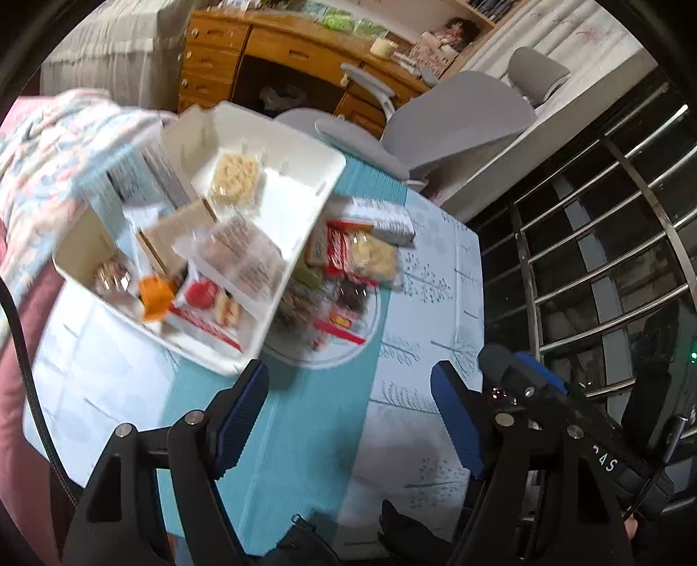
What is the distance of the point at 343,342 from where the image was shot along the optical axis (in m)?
0.33

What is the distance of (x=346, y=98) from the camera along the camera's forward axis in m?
0.86

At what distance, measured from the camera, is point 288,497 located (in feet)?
0.76

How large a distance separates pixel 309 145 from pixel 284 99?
1201 millimetres

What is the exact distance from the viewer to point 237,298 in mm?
220

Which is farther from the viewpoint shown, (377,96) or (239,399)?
(377,96)

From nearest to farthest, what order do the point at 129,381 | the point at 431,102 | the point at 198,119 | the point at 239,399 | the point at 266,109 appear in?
the point at 239,399, the point at 129,381, the point at 198,119, the point at 431,102, the point at 266,109

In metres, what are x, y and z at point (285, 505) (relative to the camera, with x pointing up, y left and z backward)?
(-0.234, 0.069, -0.227)

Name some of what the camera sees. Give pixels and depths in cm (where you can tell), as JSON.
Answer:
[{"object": "white bin", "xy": [301, 174], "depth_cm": 37.8}, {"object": "wooden desk", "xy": [279, 48]}, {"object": "pale cracker pack", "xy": [235, 176], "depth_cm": 32.0}, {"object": "round plate", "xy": [366, 335], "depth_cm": 35.2}, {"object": "red-printed pack", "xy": [205, 305], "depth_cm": 21.9}, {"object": "grey office chair", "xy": [453, 118], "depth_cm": 55.8}]

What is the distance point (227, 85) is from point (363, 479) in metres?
1.40

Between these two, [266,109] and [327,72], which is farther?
[266,109]

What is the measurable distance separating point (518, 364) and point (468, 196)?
1.922 ft

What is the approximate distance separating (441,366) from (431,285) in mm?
355

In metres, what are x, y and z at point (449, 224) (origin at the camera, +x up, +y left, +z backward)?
(0.152, -0.218, -0.538)

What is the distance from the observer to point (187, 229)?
9.53 inches

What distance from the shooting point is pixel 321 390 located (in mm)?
299

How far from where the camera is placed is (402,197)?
19.60 inches

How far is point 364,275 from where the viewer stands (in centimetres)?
35.7
